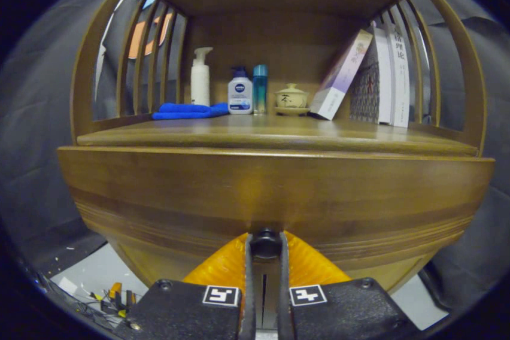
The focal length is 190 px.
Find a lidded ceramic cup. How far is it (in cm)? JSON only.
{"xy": [291, 99], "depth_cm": 39.7}
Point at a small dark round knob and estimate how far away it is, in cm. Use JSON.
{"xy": [267, 243], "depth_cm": 12.9}
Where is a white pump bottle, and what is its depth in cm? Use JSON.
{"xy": [201, 77], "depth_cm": 39.5}
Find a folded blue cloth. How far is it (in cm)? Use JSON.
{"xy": [188, 112], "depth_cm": 35.3}
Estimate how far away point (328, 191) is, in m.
0.140
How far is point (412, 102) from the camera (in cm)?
27.6
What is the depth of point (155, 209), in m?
0.159
